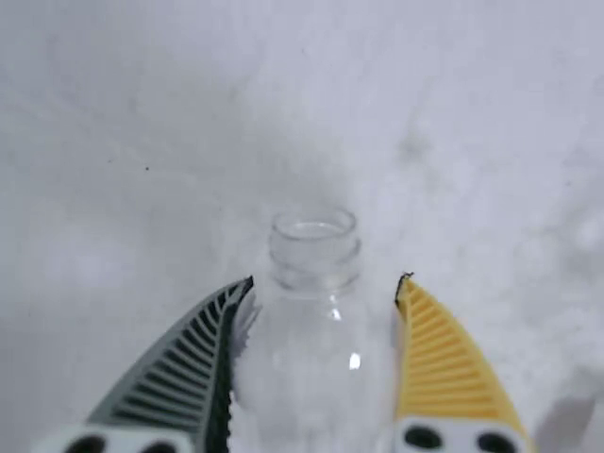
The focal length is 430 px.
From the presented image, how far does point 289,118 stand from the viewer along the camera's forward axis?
0.14 m

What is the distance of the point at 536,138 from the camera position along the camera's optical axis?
5.93 inches

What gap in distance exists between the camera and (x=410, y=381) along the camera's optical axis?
0.295 ft

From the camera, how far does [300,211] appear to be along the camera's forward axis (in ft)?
0.49

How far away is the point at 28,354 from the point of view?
0.15m

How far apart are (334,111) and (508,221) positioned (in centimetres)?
7.3

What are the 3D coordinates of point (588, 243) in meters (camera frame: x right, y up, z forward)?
(0.104, -0.006, 0.156)

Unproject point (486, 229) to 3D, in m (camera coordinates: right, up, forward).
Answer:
(0.066, -0.001, 0.153)

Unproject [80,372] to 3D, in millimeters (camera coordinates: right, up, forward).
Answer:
(-78, -51, 151)

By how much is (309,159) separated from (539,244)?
89mm

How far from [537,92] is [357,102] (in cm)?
6.3

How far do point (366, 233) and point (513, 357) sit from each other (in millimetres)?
73

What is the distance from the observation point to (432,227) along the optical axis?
0.15m

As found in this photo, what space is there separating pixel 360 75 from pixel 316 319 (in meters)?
0.08

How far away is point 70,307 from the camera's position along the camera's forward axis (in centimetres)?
14.8

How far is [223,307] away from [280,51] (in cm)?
8.6

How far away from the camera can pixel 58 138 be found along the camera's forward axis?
0.466 ft

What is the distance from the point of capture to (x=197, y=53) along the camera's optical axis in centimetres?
14.1
